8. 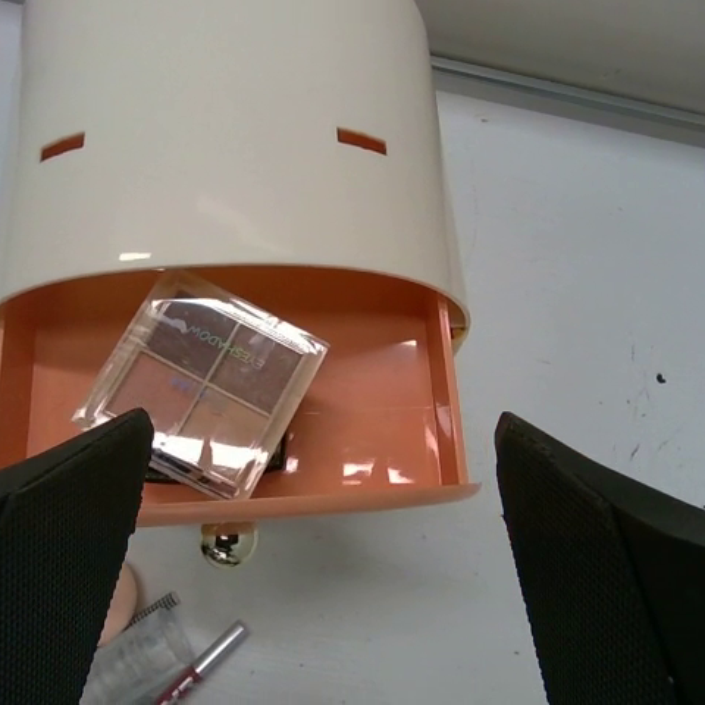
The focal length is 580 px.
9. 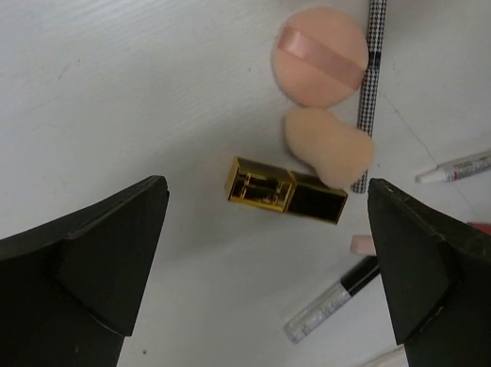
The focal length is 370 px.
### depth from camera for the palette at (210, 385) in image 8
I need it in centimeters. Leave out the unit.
20.6

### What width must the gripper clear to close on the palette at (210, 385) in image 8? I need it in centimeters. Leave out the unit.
6.8

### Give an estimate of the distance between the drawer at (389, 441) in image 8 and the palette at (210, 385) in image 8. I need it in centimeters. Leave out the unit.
8.9

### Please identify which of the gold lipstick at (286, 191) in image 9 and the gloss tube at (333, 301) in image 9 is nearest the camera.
gold lipstick

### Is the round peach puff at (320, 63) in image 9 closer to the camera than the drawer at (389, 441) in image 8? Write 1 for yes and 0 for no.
1

